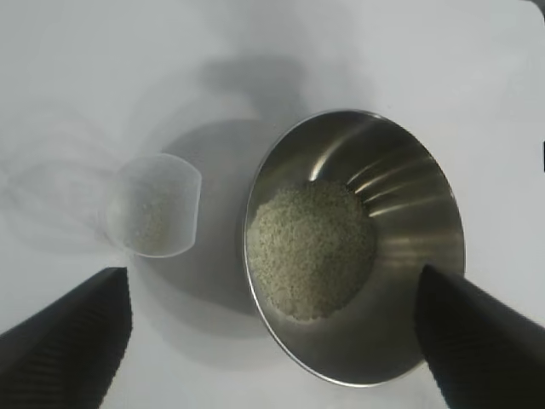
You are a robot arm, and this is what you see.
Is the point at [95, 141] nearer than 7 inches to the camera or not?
Nope.

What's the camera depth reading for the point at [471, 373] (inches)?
Approximately 3.7 inches.

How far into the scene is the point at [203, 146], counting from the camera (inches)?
Approximately 14.0 inches.

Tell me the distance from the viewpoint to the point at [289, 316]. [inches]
Approximately 13.8 inches.

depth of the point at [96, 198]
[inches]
Approximately 12.6 inches.

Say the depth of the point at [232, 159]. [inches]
Approximately 14.4 inches.

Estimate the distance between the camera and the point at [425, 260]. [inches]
Approximately 14.1 inches.

